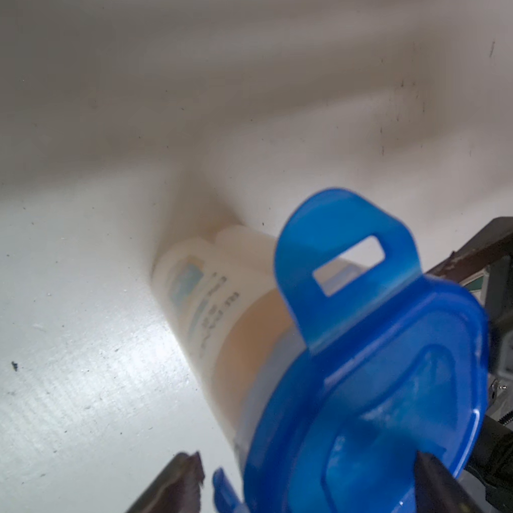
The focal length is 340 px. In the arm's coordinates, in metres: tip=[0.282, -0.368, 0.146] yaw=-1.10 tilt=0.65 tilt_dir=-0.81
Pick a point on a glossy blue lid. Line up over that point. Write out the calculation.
Glossy blue lid: at (381, 394)
Where the gripper would land: (304, 469)
Error right in the picture: about 0.015 m
Error up in the picture: about 0.024 m
Picture right, in the arm's axes = (cos(yaw), sin(yaw)) = (cos(-1.10), sin(-1.10)) = (0.454, -0.891)
Picture up, in the arm's axes = (-sin(yaw), cos(yaw)) = (0.891, 0.454)
Move = error right * picture right + error up * picture up = 0.015 * (0.454, -0.891) + 0.024 * (0.891, 0.454) = (0.028, -0.002) m
Target = tip + move = (0.282, -0.368) + (0.028, -0.002) = (0.310, -0.370) m
Length of the move = sqrt(0.028^2 + (-0.002)^2) = 0.028 m
Lined up already (within 0.02 m)? 0.028 >= 0.02, so no
